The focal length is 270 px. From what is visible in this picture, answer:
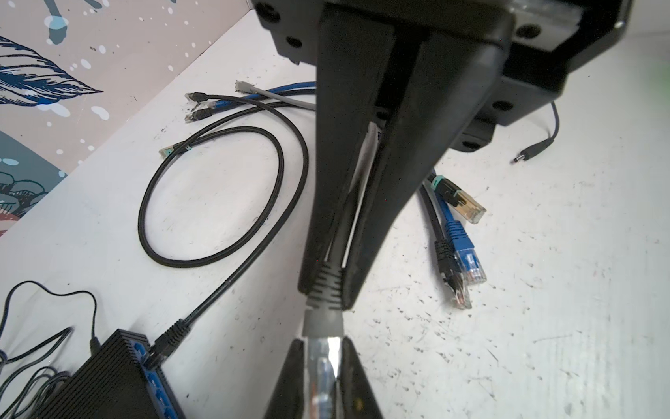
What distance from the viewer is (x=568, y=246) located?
7.32 inches

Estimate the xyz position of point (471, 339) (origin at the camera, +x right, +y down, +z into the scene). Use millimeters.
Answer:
(82, 73, 170)

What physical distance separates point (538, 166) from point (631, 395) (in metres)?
0.14

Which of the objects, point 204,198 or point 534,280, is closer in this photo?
point 534,280

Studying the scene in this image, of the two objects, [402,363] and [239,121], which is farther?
[239,121]

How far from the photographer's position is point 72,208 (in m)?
0.35

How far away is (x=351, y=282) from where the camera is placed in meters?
0.09

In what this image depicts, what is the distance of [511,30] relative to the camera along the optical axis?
67 millimetres

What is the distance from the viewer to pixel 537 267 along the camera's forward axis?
0.18 meters

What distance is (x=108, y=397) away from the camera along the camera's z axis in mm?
172

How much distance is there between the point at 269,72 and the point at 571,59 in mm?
426

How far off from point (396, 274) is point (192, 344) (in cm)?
16.7

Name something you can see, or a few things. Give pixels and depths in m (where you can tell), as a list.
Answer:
- clear plug (321, 362)
- table (557, 294): 0.173 m
- black cable (171, 336)
- grey boot (321, 319): 0.084 m
- switch (106, 389): 0.175 m

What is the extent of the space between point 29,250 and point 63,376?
0.739 feet

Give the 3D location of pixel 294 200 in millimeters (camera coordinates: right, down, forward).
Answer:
(-40, -9, 256)

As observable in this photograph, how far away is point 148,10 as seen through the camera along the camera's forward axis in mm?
485

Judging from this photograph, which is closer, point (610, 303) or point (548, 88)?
point (548, 88)

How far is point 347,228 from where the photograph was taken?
93 millimetres
